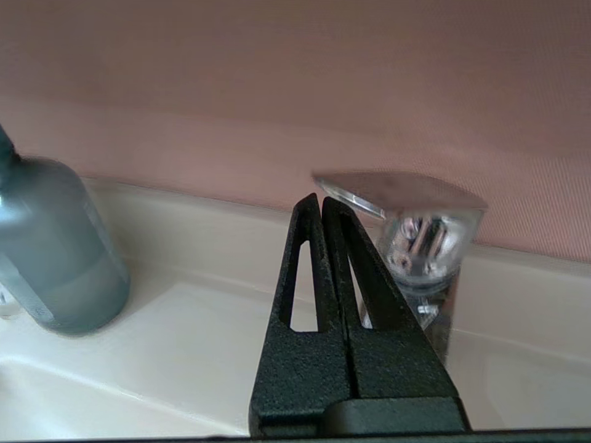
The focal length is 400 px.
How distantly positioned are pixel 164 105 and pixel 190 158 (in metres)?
0.041

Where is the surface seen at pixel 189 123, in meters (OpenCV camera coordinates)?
(-0.073, -0.067, 0.271)

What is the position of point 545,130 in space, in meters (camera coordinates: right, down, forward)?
(0.126, -0.046, 0.196)

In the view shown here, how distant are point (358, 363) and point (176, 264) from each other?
29.6 centimetres

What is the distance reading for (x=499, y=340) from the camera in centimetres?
27.1

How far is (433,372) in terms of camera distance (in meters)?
0.071

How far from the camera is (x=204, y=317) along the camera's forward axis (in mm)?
313

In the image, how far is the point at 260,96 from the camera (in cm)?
24.0

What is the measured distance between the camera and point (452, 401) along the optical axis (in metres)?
0.065

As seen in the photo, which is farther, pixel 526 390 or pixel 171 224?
pixel 171 224

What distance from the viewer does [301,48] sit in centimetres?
21.4

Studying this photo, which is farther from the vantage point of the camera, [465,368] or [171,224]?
[171,224]

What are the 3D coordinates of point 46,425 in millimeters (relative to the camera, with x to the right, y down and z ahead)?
(-203, 166, 317)

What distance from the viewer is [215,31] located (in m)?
0.224

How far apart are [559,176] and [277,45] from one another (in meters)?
0.167

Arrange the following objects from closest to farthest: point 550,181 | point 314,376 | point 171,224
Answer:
point 314,376 → point 550,181 → point 171,224

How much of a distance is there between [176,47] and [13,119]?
19.2 centimetres

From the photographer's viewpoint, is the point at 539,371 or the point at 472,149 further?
the point at 539,371

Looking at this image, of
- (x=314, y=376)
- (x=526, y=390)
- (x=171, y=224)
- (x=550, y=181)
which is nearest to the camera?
(x=314, y=376)

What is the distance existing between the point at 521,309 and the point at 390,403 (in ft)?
0.748

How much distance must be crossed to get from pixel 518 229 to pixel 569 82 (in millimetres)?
89

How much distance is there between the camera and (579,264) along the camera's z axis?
0.753 feet

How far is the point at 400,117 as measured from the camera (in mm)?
218
